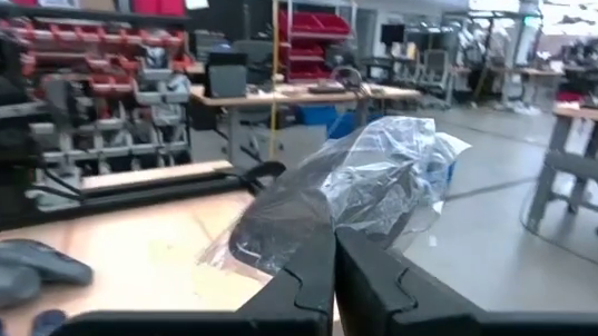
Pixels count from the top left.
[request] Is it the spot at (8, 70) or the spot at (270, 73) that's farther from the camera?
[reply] spot at (270, 73)
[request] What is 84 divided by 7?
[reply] It's 12
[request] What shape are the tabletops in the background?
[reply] Flat and rectangular
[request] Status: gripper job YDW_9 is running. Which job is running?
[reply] The running job is YDW_9.
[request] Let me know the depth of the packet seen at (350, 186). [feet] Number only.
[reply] 0.4
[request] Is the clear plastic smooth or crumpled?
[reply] The clear plastic is crumpled.
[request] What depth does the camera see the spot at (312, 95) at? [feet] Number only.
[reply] 8.3
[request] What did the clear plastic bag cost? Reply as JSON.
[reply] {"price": null, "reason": "can't tell from the photo"}
